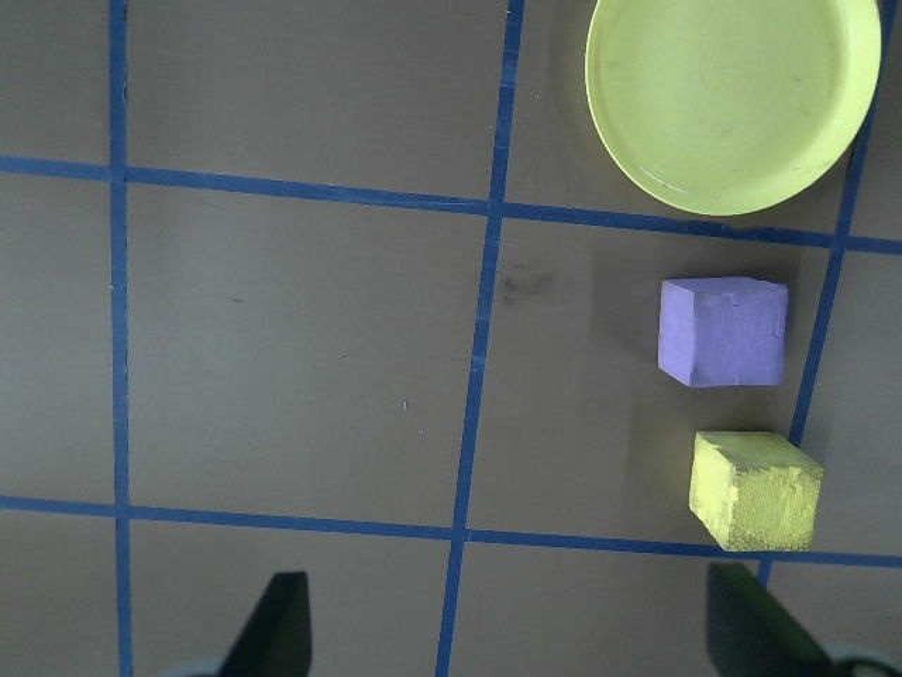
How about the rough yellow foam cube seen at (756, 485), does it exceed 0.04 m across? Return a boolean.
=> true
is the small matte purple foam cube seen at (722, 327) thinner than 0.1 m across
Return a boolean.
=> true
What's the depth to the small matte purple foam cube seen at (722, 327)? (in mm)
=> 395 mm
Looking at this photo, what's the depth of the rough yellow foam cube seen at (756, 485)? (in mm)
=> 417 mm
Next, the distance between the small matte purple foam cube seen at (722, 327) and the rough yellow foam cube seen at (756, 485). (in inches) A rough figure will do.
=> 4 in
